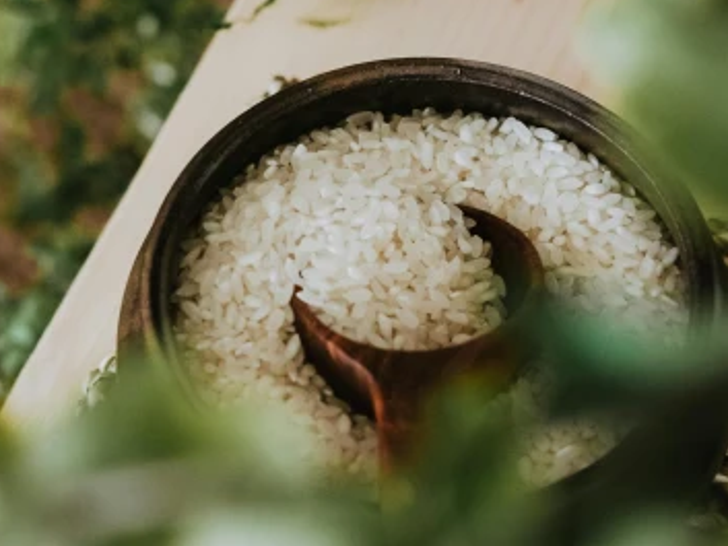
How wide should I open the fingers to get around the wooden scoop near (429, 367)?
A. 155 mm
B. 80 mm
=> B
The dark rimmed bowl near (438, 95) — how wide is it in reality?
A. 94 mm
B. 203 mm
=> B
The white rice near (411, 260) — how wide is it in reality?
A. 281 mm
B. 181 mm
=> B
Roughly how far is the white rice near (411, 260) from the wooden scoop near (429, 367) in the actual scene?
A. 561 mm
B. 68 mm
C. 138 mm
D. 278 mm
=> B
